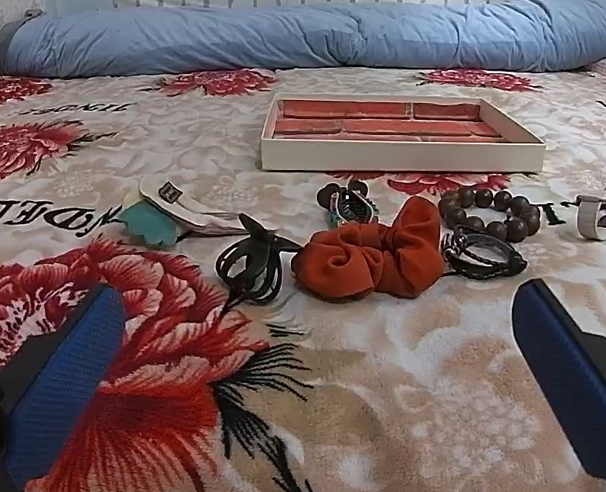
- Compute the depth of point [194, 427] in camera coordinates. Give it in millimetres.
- 210 mm
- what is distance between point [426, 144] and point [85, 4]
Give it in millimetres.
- 1428 mm
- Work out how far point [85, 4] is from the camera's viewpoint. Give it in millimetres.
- 1354 mm
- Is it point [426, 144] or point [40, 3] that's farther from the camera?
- point [40, 3]
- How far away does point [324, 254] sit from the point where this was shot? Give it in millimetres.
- 303 mm
